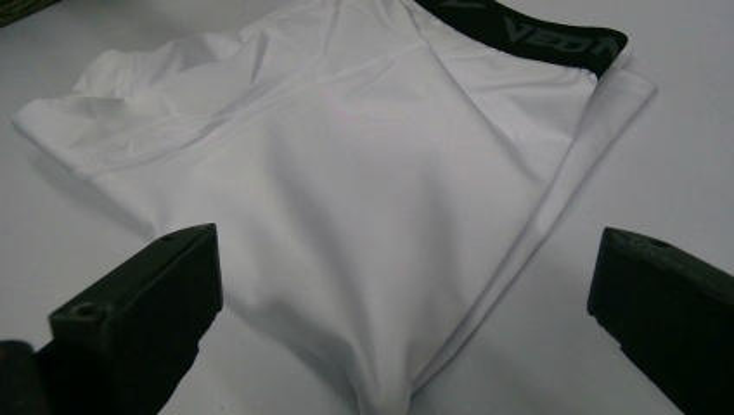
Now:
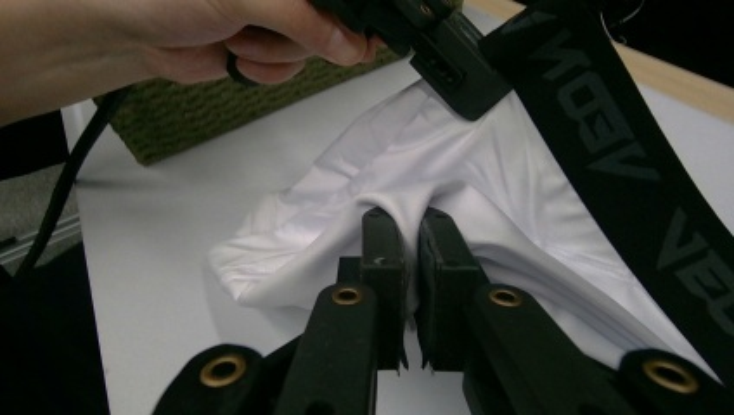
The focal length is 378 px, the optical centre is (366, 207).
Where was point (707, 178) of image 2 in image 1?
out of view
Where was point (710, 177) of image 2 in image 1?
out of view
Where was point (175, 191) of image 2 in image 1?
[19, 57]
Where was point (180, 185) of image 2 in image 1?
[26, 51]
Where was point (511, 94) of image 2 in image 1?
out of view
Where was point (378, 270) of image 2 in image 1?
on the gripper
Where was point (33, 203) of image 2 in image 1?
out of view
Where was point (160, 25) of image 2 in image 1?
out of view
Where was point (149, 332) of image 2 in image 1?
out of view
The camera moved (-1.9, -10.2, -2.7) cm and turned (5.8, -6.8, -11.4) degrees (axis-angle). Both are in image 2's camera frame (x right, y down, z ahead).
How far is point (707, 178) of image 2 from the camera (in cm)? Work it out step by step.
Match in image 1: out of view, so can't triangulate
Depth: about 28.8 cm
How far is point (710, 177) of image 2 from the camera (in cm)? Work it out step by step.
Match in image 1: out of view, so can't triangulate
Depth: about 28.8 cm
